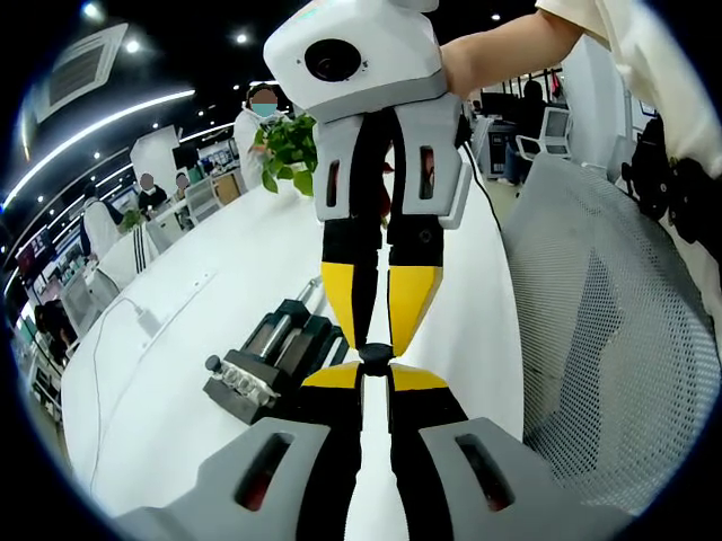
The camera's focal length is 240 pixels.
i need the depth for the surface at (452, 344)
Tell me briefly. Approximately 225 mm.
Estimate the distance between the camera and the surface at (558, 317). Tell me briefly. About 184 mm.
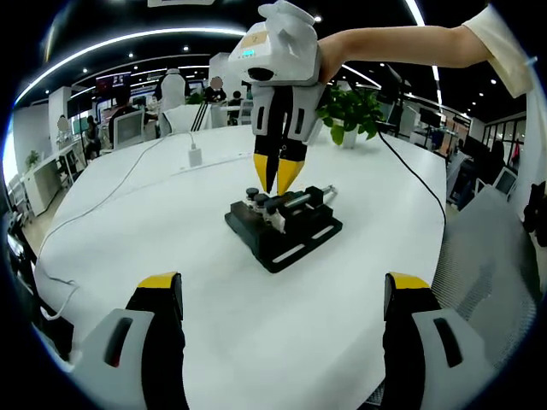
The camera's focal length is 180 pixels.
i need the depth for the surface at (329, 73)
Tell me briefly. Approximately 149 mm.
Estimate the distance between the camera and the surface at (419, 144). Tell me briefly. About 3333 mm.
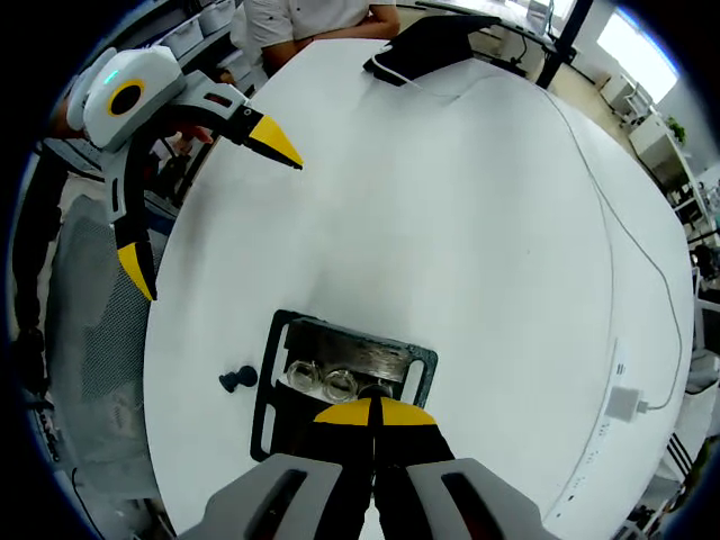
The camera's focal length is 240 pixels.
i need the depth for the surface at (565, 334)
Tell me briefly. Approximately 180 mm.
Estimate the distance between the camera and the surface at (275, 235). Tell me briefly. About 202 mm.
